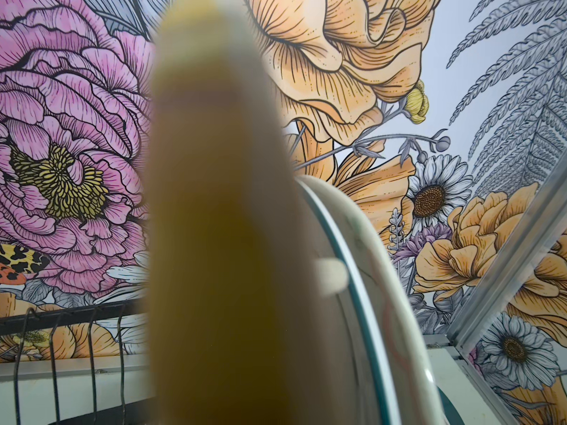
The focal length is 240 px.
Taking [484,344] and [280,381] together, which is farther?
[484,344]

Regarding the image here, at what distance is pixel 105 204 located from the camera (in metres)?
0.306

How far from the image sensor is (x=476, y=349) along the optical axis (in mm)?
517

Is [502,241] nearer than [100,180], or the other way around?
[100,180]

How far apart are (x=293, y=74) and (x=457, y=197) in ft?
1.031

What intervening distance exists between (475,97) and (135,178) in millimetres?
449

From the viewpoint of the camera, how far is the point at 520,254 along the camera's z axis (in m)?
0.433

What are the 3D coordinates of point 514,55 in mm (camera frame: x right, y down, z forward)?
(282, -179, 307)

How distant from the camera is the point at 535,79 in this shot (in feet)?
1.059

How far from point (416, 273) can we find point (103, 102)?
0.535 meters

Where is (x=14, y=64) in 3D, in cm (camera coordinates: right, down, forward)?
(-26.4, -13.6, 23.8)

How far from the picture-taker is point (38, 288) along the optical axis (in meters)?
0.342

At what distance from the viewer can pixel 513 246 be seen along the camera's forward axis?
0.438 metres

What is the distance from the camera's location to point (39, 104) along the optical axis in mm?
254

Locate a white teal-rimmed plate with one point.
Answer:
(358, 258)

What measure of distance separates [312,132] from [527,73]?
283 mm

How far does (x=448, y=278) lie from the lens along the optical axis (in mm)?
471
